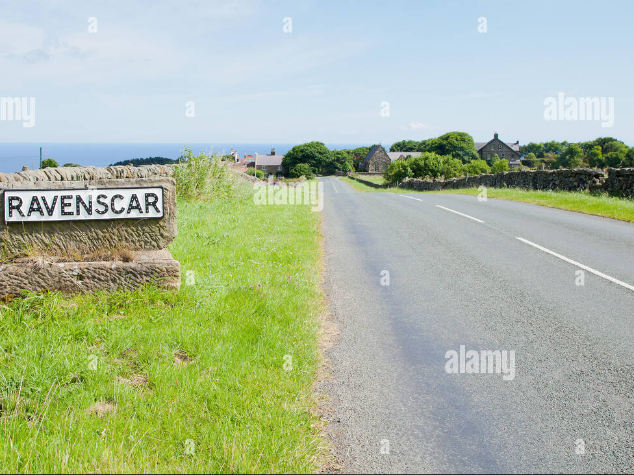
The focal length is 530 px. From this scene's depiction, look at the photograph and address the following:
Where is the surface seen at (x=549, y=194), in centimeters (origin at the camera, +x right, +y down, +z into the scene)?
(991, -183, 2306)

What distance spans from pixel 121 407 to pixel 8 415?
0.69 m

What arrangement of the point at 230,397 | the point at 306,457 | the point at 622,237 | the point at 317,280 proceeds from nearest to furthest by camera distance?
the point at 306,457 → the point at 230,397 → the point at 317,280 → the point at 622,237

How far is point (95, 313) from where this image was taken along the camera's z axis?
4930mm

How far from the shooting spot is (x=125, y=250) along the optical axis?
5.58 m

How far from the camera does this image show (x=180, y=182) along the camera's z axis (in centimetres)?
1665

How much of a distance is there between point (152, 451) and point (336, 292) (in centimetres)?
442

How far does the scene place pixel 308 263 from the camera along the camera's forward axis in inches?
345

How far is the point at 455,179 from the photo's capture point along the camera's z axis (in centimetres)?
4906

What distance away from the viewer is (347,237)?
12437mm

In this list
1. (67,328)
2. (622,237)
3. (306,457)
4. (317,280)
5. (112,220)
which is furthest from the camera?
(622,237)

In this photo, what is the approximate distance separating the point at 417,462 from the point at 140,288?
3336 mm

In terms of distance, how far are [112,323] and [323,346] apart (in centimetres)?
199

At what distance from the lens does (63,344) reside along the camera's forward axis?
419 centimetres

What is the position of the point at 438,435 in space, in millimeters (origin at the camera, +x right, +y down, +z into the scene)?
(793, 1307, 3552)

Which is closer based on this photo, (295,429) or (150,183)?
(295,429)

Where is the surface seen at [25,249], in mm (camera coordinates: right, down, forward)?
(-3063, 127, 5359)

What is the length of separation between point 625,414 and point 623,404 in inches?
6.8

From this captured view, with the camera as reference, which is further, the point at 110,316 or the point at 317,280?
the point at 317,280

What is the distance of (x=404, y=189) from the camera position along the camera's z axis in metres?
62.5

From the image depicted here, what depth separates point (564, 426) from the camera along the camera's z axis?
3687 mm

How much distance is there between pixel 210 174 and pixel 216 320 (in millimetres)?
13401

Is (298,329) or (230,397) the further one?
(298,329)
